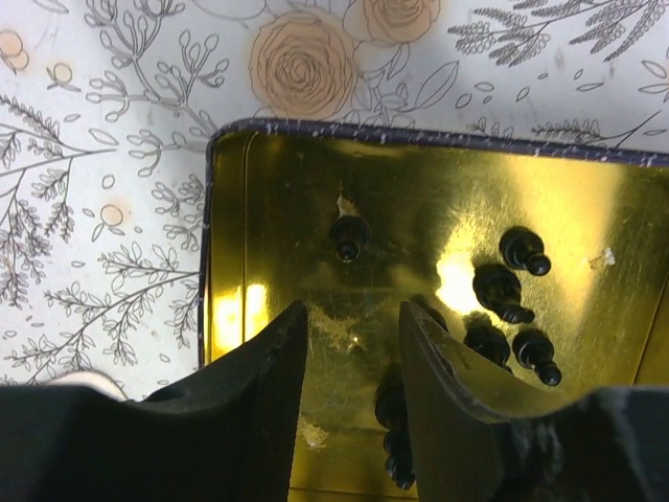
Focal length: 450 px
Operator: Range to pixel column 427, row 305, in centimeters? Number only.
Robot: 18.3
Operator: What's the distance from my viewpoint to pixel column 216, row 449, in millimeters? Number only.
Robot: 54
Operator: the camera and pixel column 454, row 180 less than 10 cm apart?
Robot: no
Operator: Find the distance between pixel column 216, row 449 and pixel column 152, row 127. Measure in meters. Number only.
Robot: 0.151
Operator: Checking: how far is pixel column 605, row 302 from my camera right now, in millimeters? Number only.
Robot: 177
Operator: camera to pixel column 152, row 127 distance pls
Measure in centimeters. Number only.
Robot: 17.5
